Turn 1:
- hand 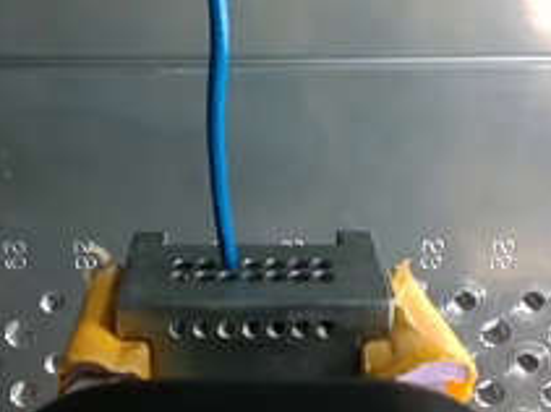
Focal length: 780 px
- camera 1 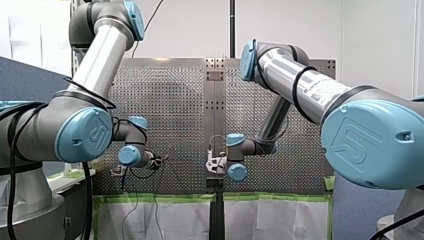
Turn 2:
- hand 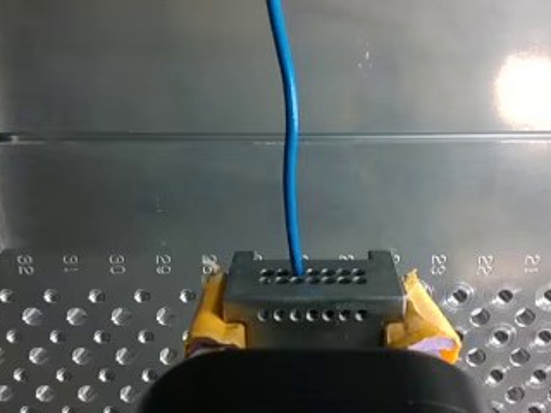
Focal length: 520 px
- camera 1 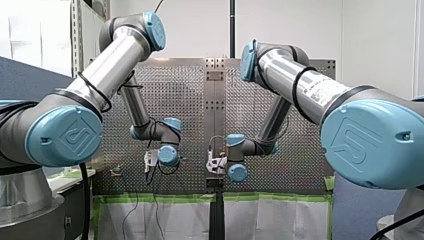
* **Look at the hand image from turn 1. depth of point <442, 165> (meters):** 0.220
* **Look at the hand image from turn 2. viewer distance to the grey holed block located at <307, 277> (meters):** 0.123
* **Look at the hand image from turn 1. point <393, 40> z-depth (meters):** 0.209
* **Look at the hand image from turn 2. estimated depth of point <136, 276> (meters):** 0.231
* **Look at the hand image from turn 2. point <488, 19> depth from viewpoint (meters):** 0.195
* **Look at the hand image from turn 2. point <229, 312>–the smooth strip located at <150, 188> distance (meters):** 0.114
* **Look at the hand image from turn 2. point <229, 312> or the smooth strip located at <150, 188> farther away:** smooth strip located at <150, 188>
